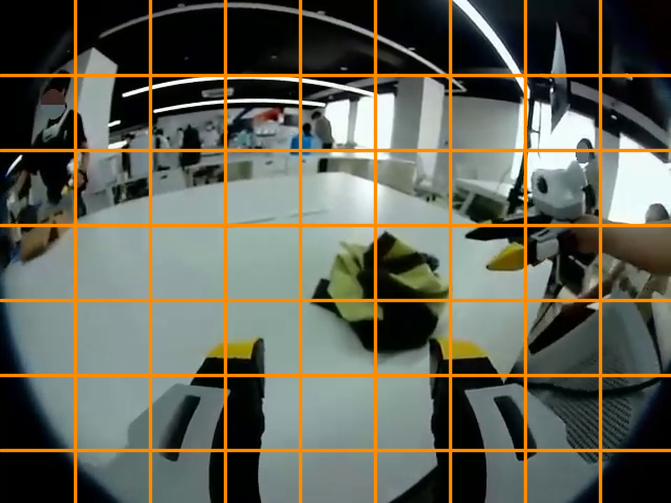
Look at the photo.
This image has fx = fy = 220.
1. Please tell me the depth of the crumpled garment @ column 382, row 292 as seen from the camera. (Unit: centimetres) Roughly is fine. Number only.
23
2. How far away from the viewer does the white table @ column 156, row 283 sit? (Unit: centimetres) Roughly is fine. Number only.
26
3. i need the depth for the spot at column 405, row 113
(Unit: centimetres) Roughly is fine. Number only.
391
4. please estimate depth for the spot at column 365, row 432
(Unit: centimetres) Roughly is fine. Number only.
14
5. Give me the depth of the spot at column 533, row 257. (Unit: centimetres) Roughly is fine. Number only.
19
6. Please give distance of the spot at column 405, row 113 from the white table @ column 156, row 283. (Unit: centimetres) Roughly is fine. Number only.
486
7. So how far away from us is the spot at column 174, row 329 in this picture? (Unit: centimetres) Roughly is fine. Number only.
20
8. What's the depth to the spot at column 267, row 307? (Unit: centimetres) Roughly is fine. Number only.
26
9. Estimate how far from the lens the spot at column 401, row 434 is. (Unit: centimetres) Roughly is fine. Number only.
13
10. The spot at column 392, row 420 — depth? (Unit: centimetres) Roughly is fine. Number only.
15
